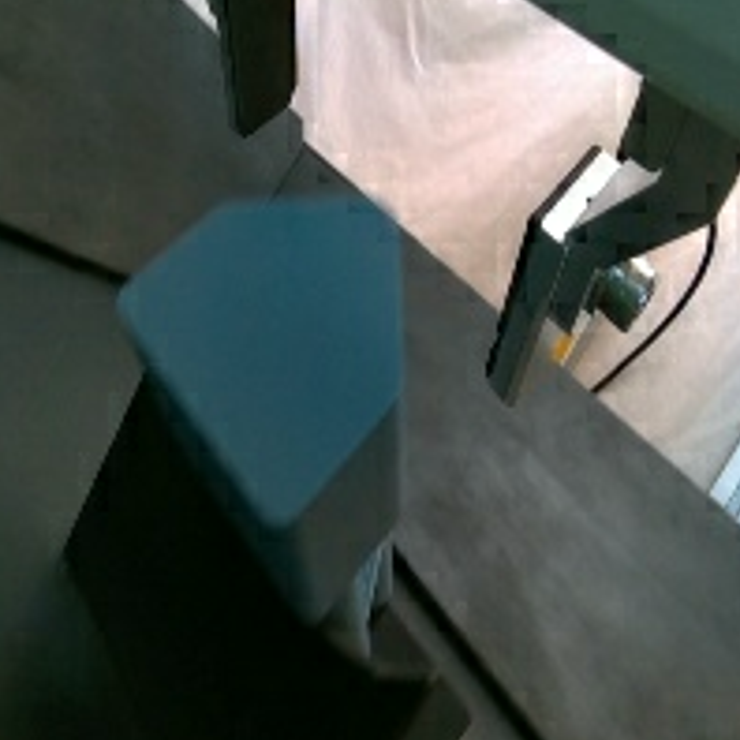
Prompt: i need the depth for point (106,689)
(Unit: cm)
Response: ~17.8 centimetres

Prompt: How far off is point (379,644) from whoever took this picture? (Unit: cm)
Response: ~24.5 centimetres

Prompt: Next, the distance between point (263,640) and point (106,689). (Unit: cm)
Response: ~5.7 centimetres

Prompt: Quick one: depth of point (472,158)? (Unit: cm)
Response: ~65.8 centimetres

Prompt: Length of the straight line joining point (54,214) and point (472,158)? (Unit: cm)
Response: ~44.5 centimetres

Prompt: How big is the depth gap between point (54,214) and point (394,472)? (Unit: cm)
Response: ~24.0 centimetres

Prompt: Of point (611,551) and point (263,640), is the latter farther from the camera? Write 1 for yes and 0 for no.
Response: 0

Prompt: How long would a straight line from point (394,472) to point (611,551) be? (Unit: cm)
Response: ~31.9 centimetres

